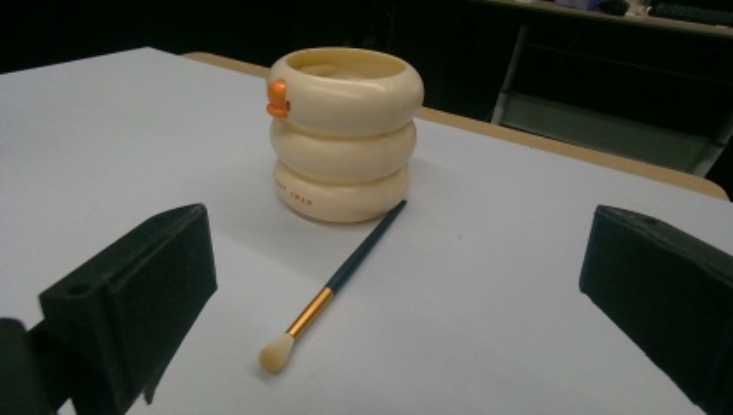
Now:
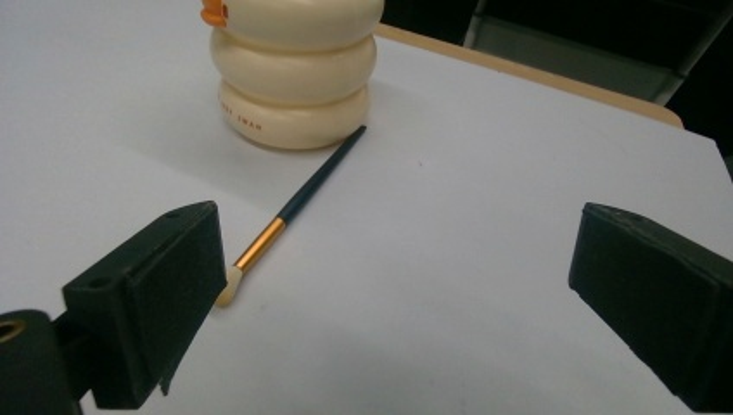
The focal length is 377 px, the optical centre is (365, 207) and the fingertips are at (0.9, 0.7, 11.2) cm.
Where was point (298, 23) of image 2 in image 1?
[349, 114]
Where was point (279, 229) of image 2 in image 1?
[327, 298]
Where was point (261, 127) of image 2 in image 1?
[312, 202]
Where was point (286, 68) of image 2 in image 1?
[336, 151]
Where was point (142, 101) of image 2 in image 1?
[206, 179]
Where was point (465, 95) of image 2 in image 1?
[499, 171]
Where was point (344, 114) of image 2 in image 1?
[387, 191]
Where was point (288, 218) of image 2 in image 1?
[336, 287]
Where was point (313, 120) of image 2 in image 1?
[359, 195]
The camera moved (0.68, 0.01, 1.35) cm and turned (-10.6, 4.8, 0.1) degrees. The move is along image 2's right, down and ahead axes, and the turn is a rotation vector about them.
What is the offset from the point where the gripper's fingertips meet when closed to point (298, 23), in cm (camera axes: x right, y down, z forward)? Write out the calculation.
Same point in image 1: (349, 114)
Lens distortion: small
Without the rotation = (349, 114) rotated by (10.6, -4.8, -0.1) degrees = (315, 35)
Disparity in x = 315 - 298 = 17 px
Pixels from centre = 315 - 365 = -50 px
Depth = (focal length * move right - pixels from centre * move ahead) / disparity = (377 * 0.68 - (-50) * 1.35) / 17 = (256.36 - (-67.5)) / 17 = 323.86 / 17 = 19.1 cm
Right of the camera = (x - centre x) * depth / focal length = (298 - 365) * 19.1 / 377 = -3.4 cm
Down from the camera = (y - centre y) * depth / focal length = (23 - 207) * 19.1 / 377 = -9.3 cm
From the fingertips = (right, down, depth) - fingertips = (-3.4, -9.3, 19.1) - (0.9, 0.7, 11.2) = (-4.3, -10.0, 7.9) cm
Between the fingers? no
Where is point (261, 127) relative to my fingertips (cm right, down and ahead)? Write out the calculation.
Same point in image 1: (312, 202)
Lens distortion: small
Without the rotation = (312, 202) rotated by (10.6, -4.8, -0.1) degrees = (278, 131)
Disparity in x = 278 - 261 = 17 px
Pixels from centre = 278 - 365 = -87 px
Depth = (focal length * move right - pixels from centre * move ahead) / disparity = (377 * 0.68 - (-87) * 1.35) / 17 = (256.36 - (-117.45)) / 17 = 373.81 / 17 = 22.0 cm
Right of the camera = (x - centre x) * depth / focal length = (261 - 365) * 22.0 / 377 = -6.1 cm
Down from the camera = (y - centre y) * depth / focal length = (127 - 207) * 22.0 / 377 = -4.7 cm
From the fingertips = (right, down, depth) - fingertips = (-6.1, -4.7, 22.0) - (0.9, 0.7, 11.2) = (-7.0, -5.4, 10.8) cm
Between the fingers? no
